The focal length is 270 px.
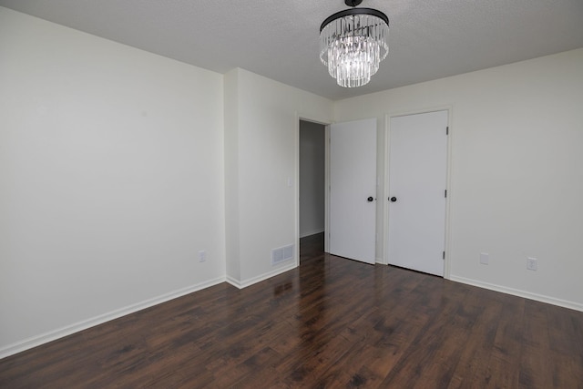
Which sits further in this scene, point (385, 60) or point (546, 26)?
point (385, 60)

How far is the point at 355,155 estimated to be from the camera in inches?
161

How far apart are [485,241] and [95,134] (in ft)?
13.8

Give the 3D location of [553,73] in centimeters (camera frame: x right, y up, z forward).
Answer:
(261, 121, 270)

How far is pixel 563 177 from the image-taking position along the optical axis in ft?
8.80

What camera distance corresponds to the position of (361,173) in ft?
13.3

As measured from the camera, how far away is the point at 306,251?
4.64 meters

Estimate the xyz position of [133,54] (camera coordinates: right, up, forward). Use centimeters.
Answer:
(-149, 133, 256)

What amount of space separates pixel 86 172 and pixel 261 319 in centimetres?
201

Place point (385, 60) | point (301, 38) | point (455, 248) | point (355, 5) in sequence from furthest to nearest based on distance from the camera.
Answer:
1. point (455, 248)
2. point (385, 60)
3. point (301, 38)
4. point (355, 5)

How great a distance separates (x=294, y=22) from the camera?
211 cm

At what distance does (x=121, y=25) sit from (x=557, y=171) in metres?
4.21

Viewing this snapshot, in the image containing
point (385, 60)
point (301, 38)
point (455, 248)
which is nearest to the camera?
point (301, 38)

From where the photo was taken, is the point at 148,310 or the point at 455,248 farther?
the point at 455,248

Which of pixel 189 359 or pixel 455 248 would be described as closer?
pixel 189 359

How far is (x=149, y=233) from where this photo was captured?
2738 millimetres

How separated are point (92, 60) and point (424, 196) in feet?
12.7

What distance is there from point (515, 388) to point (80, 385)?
8.99ft

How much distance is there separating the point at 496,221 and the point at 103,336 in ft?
13.3

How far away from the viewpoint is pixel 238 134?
3.09 m

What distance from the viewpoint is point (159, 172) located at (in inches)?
110

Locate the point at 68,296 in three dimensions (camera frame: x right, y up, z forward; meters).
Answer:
(-1.87, -0.86, 2.28)

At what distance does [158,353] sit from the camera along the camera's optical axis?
2029 millimetres
